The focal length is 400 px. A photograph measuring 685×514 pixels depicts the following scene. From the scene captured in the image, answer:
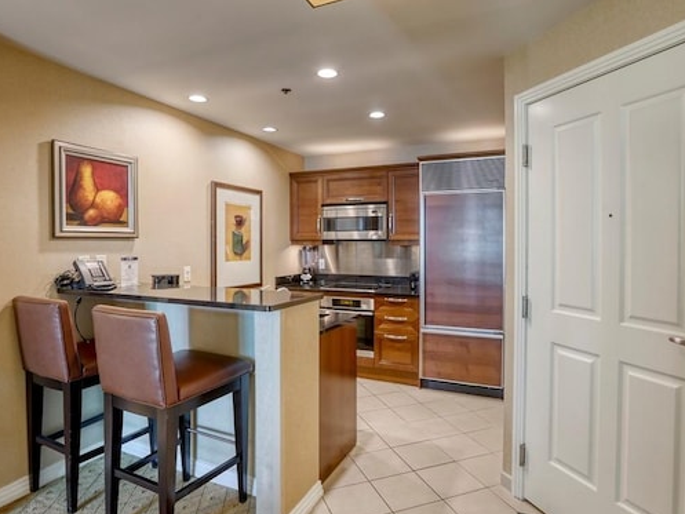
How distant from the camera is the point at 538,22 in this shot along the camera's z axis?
1.91m

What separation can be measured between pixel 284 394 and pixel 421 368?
2.29m

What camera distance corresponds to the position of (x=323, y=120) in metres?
3.53

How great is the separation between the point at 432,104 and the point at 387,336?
7.23 ft

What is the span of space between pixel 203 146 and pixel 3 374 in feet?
6.96

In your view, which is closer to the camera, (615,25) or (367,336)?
(615,25)

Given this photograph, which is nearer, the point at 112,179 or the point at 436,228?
the point at 112,179

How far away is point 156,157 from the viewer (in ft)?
9.89

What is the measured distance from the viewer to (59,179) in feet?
7.72

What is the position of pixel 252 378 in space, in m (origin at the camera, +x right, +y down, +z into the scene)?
(-0.47, 0.64, 2.13)

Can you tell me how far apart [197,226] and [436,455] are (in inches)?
99.2

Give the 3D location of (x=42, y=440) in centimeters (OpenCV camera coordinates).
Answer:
(-160, 98, 217)

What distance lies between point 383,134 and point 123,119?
7.70 ft

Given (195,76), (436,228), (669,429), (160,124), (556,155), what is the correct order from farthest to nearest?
(436,228), (160,124), (195,76), (556,155), (669,429)

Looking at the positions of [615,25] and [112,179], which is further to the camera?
[112,179]

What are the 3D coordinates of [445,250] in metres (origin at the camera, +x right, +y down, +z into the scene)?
(0.95, -0.07, 3.67)

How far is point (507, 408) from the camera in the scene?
2266mm

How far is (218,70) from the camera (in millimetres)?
2461

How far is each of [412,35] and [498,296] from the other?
2.32 m

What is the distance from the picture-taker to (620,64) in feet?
5.35

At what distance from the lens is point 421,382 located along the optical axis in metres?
3.90

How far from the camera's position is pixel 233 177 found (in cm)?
383

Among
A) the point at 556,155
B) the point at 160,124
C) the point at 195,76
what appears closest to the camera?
the point at 556,155
